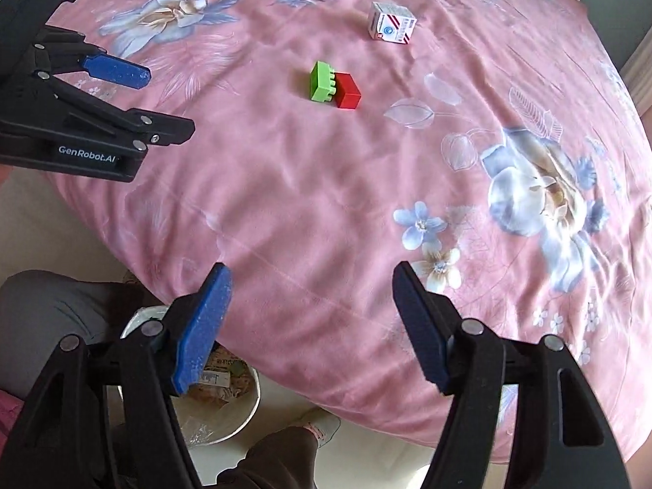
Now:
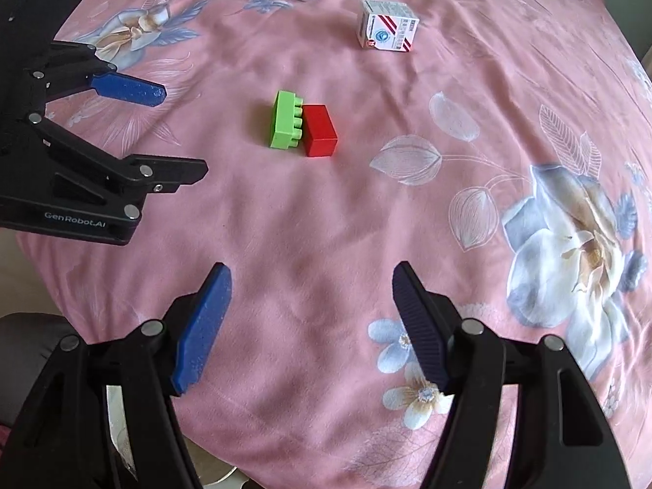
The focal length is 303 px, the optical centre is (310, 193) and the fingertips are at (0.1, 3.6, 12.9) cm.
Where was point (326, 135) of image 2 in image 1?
[354, 92]
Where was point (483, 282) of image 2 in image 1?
[470, 193]
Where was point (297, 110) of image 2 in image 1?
[331, 75]
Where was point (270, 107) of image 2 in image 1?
[309, 73]
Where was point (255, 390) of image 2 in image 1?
[312, 265]
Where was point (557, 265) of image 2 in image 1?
[526, 193]
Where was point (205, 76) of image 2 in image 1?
[251, 50]
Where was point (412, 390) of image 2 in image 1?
[429, 263]
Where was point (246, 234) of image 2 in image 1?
[299, 153]
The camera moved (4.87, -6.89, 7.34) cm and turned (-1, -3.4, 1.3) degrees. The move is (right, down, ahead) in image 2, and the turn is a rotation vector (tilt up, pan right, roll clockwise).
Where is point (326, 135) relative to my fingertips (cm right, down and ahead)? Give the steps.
Same point in image 1: (354, 92)
Lens distortion: too large to triangulate
Depth ≈ 22.2 cm
Right of the camera = (x - centre x) * depth / focal length = (326 - 310) * 22.2 / 303 = 1.2 cm
Down from the camera = (y - centre y) * depth / focal length = (135 - 193) * 22.2 / 303 = -4.2 cm
Offset = (right, down, depth) - fingertips = (1.2, -4.2, 22.2) - (0.1, 3.6, 12.9) = (1.1, -7.8, 9.3) cm
Would the fingertips close on that exact spot? no
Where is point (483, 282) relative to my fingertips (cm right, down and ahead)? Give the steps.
Same point in image 1: (470, 193)
Lens distortion: too large to triangulate
Depth ≈ 17.6 cm
Right of the camera ≈ 11.8 cm
Down from the camera ≈ 6.1 cm
Offset = (right, down, depth) - fingertips = (11.8, 6.1, 17.6) - (0.1, 3.6, 12.9) = (11.7, 2.5, 4.7) cm
Would the fingertips close on that exact spot? no
